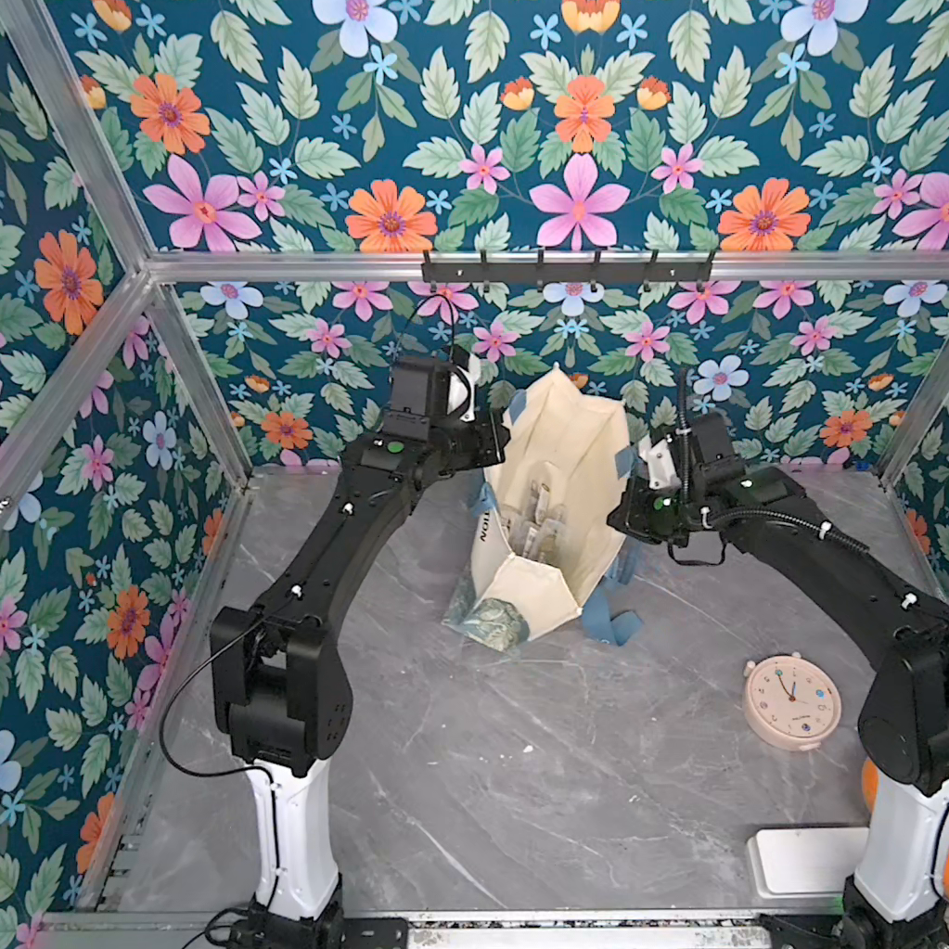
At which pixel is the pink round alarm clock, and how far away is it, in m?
(792, 700), 0.924 m
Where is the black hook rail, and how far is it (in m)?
(484, 270), 0.944 m
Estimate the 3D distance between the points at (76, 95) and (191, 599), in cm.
70.5
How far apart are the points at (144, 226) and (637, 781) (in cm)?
99.3
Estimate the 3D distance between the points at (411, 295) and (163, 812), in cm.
77.7
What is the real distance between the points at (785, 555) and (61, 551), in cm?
83.5
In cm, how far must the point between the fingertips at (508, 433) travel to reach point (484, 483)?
9.6
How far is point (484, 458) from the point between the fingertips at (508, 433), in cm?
10.4
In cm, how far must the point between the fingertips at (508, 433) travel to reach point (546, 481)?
23.1
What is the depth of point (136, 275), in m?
0.941
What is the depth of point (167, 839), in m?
0.845
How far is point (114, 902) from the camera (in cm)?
81.3
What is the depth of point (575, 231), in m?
0.927
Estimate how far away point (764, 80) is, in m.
0.775
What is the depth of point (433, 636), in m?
1.019
